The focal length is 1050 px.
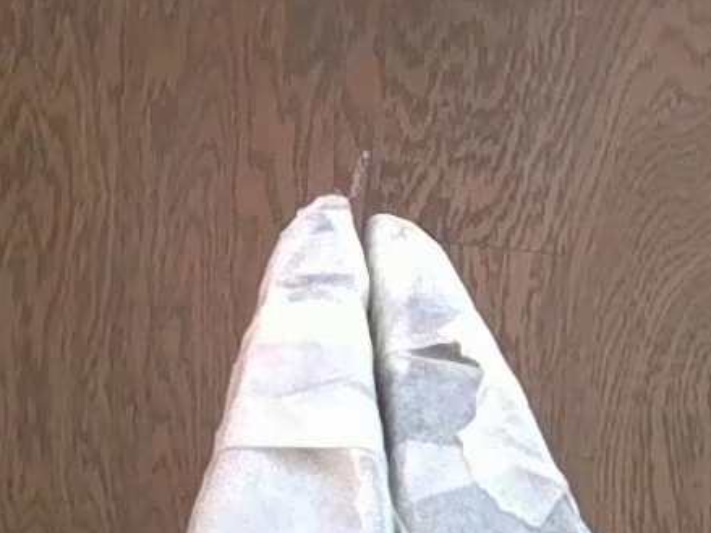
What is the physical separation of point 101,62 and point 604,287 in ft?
1.20

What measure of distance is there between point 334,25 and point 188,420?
28.4 centimetres

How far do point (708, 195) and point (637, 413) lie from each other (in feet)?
0.51

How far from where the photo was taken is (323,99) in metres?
0.70

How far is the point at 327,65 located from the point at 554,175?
0.550 feet

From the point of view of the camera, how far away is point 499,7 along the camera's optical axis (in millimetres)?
729

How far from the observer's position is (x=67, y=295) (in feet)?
2.15

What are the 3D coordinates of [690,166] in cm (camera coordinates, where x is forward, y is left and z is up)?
(71.4, -22.0, 6.6)

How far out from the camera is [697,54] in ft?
2.40

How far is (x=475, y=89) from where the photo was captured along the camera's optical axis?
0.71 metres

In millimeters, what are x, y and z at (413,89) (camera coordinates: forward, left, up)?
(710, -37, 119)

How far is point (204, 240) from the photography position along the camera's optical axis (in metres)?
0.67

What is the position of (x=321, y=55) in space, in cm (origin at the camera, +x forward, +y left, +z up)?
(71.0, 2.5, 14.2)

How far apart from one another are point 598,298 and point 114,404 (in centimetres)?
31.6

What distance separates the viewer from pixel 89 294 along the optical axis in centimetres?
65.6

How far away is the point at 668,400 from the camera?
2.220ft

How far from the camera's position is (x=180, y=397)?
646 mm

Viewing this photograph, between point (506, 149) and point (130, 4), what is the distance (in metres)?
0.27
